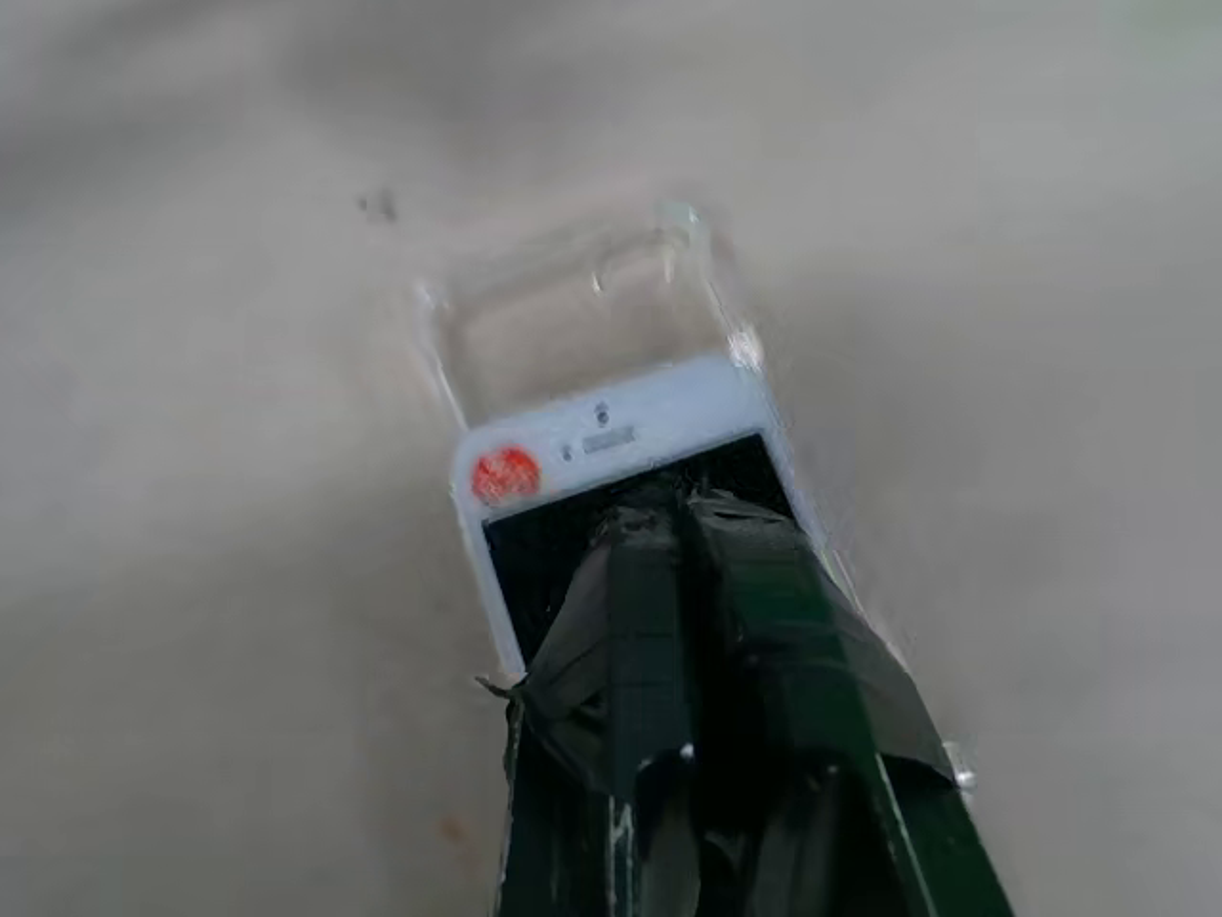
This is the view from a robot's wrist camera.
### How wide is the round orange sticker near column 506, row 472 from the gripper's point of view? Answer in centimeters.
1.1 cm

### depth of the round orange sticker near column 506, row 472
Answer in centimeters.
12.6 cm

